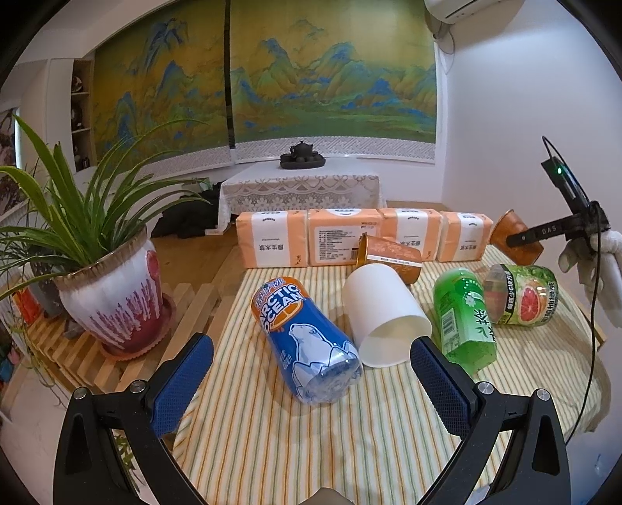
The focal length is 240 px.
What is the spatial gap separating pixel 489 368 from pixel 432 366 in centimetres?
20.1

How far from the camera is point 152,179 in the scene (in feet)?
5.346

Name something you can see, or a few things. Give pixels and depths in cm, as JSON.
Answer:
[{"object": "white cup", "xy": [385, 318], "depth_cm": 18.7}]

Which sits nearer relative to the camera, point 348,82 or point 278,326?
point 278,326

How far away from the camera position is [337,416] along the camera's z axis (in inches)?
6.81

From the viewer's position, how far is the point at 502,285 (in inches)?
8.84

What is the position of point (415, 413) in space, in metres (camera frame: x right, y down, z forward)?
(0.095, 0.144, 0.165)

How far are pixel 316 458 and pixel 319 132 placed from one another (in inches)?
67.21

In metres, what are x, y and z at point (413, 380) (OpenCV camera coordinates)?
(0.102, 0.126, 0.198)

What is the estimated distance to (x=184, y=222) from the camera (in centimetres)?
130.8

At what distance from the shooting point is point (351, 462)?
13.3 cm

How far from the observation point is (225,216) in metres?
1.064

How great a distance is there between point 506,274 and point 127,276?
435 mm

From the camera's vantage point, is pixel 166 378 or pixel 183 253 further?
pixel 183 253

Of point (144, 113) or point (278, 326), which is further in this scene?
point (144, 113)

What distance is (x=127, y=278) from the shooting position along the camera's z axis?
20.4 centimetres

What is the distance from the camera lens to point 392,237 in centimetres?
36.6

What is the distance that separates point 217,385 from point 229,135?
66.92 inches
